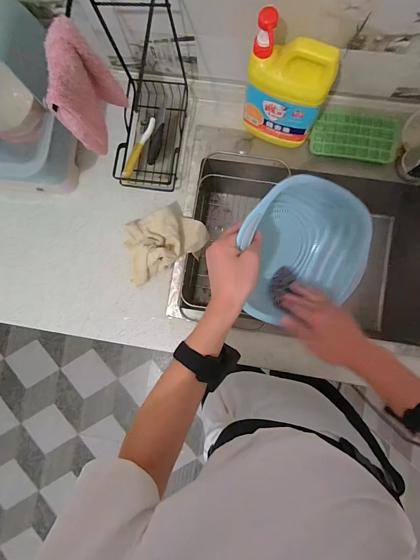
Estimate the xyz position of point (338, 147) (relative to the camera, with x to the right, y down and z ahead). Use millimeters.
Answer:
(284, -293, 641)

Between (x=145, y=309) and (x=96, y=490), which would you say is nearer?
(x=96, y=490)

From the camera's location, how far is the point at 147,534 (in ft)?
0.785

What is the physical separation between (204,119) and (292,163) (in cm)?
23.1

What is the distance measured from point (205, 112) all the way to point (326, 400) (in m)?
0.684

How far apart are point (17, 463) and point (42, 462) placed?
0.470 feet

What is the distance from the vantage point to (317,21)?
0.474m

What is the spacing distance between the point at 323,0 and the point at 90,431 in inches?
67.39

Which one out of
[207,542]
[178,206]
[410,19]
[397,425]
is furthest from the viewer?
[178,206]

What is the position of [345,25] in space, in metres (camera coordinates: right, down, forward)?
(0.218, -0.411, 0.469)

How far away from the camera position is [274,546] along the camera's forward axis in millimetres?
228

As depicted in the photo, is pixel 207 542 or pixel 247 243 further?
pixel 247 243

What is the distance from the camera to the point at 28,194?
25.98 inches

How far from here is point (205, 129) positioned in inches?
26.55

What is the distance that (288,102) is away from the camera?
1.707 feet

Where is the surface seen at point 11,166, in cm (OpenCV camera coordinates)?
(-43.0, -24.6, 62.7)

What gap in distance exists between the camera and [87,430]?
4.687 ft

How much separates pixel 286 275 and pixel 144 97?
1.667 ft

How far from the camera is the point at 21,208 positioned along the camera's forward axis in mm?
681

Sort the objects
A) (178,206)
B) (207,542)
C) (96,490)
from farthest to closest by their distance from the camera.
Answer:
1. (178,206)
2. (96,490)
3. (207,542)

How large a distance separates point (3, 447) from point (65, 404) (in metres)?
0.365

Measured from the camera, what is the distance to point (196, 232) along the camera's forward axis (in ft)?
2.093

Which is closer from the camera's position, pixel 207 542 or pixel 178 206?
pixel 207 542
